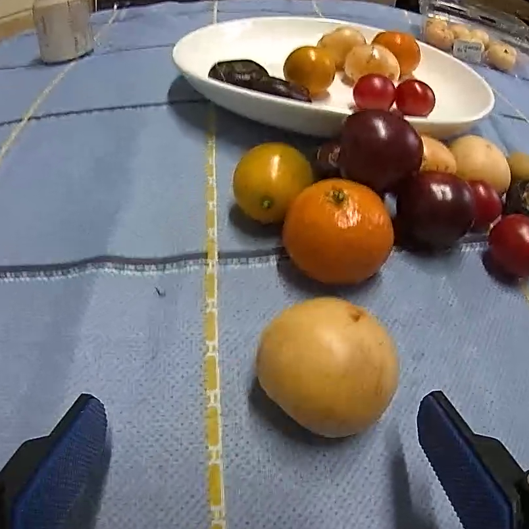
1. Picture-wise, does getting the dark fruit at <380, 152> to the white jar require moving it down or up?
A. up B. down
A.
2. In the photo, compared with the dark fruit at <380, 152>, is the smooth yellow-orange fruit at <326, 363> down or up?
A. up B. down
B.
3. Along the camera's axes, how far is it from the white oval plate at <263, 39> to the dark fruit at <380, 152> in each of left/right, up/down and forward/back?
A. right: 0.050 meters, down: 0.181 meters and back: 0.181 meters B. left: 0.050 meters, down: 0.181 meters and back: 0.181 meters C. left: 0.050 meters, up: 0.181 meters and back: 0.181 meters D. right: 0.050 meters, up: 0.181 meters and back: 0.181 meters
A.
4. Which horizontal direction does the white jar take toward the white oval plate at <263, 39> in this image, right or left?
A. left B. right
B.
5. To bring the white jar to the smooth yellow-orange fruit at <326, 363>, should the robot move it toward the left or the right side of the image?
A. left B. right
B.
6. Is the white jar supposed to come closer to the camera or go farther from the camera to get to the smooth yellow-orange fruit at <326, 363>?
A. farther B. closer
B.
